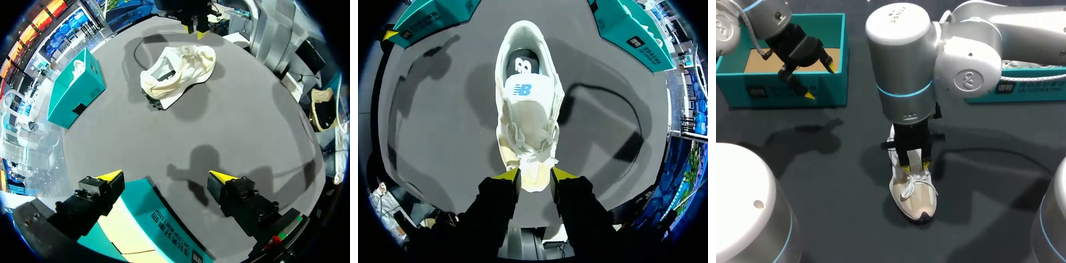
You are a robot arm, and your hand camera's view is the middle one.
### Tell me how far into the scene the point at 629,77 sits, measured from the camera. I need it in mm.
264 mm

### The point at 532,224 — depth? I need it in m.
0.267 m

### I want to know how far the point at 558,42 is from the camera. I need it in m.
0.228 m

